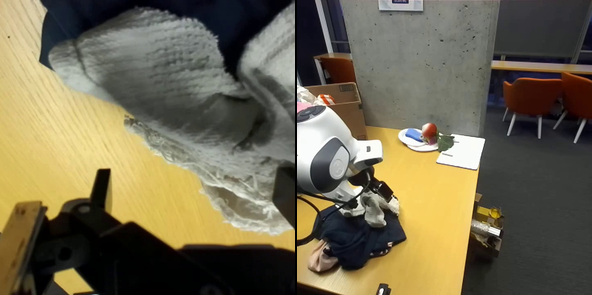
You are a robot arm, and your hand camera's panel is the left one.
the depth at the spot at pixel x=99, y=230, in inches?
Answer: 3.9 in
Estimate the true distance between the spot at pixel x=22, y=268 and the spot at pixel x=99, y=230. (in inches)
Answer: 1.0 in
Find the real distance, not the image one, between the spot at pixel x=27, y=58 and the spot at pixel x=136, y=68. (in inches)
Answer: 5.5 in
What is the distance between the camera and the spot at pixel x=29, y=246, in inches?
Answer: 3.6 in
